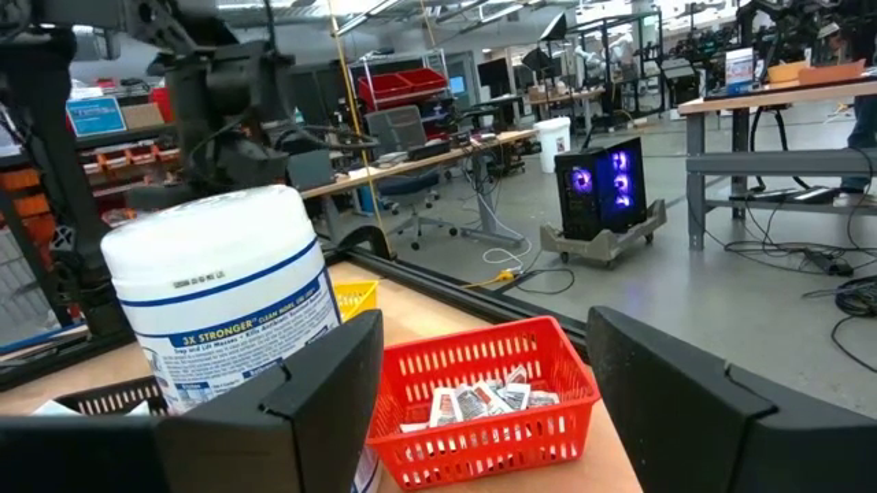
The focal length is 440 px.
To center the white packet near (443, 396) on the tool axis, the gripper moves 0.3 inches to the left and 6.8 inches down.
In the wrist camera image, the vertical offset of the red tray near (458, 452) from the gripper's pointing line is 6.6 inches down.
The distance separating the yellow tray near (354, 293) from the fingertips is 17.4 inches.
In the gripper's forward direction, the gap from the tips to the white packet near (443, 396) measures 7.3 inches.
In the gripper's forward direction, the gap from the tips to the red tray near (458, 452) measures 4.9 inches.
